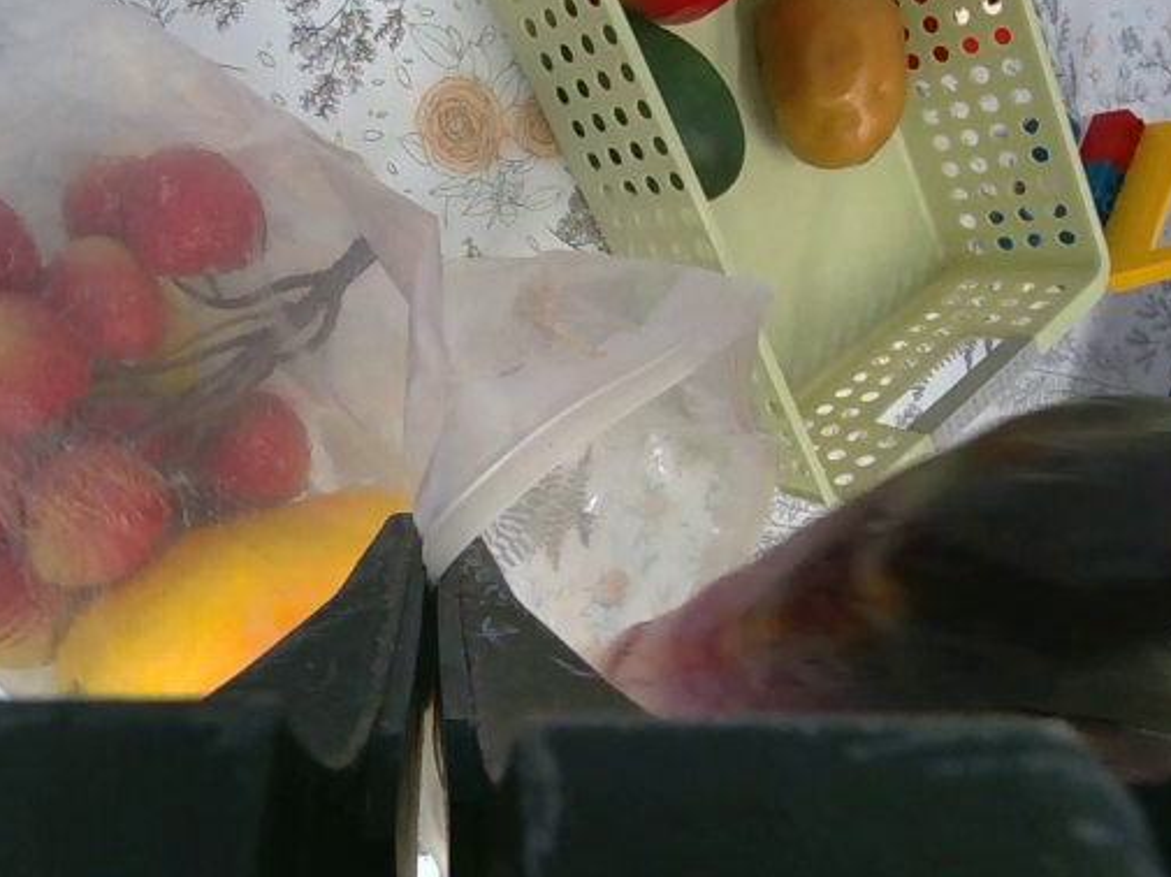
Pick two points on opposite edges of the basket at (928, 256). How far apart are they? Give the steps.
Physical size: about 21.8 cm
Opposite edges: (599, 217), (1030, 4)
Size in pixels = sqrt((1030 - 599)^2 + (217 - 4)^2) = 481 px
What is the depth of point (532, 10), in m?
0.382
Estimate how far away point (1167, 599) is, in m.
0.094
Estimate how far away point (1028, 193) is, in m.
0.483
